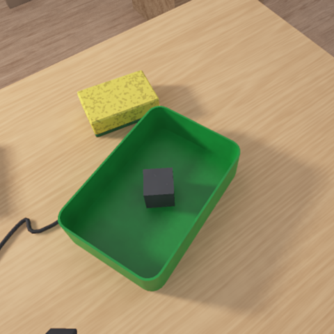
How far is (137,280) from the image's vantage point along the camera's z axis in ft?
1.210

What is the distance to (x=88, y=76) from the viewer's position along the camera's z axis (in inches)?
21.96

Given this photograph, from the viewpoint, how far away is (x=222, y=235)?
0.418m

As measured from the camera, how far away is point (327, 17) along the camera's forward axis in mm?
1898

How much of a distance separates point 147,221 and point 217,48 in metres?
0.312

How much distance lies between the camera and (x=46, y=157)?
486 millimetres

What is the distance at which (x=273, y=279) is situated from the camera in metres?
0.389

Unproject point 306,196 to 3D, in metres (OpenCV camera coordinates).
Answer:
(0.174, 0.037, 0.437)

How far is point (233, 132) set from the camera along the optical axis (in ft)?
1.613

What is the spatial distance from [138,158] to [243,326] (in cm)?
23.5

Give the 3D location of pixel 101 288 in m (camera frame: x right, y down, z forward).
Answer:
(-0.070, 0.131, 0.396)

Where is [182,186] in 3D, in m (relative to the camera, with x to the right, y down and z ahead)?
(0.019, 0.025, 0.450)

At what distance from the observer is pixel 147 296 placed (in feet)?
1.278

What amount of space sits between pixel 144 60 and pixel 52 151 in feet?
0.661

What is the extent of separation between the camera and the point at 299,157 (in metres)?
0.466

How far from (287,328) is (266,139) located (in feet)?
0.769

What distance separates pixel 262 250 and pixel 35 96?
382 millimetres
